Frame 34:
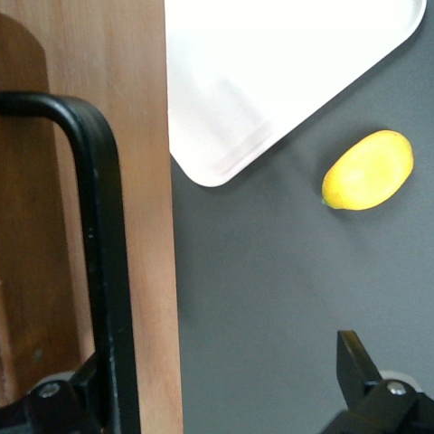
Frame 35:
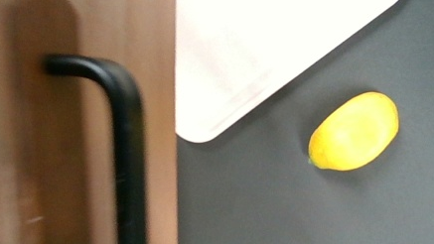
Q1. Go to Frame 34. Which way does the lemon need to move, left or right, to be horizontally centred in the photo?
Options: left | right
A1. left

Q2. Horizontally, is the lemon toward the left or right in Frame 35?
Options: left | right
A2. right

